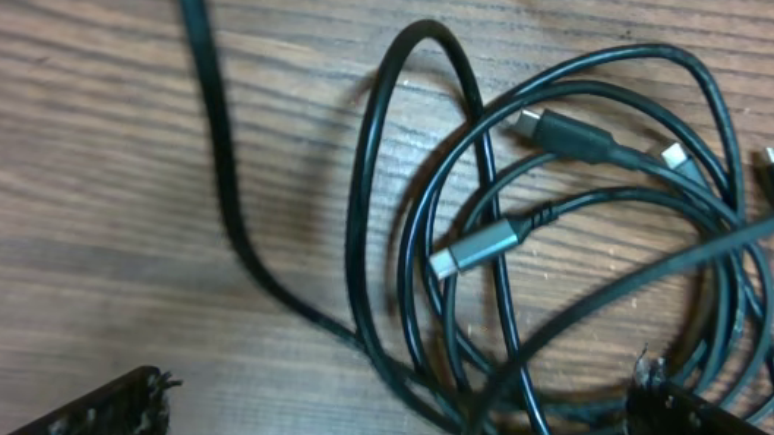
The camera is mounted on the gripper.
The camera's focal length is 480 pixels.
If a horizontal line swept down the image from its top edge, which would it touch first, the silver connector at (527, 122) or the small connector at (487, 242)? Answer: the silver connector
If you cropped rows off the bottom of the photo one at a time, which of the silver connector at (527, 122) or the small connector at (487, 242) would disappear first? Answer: the small connector
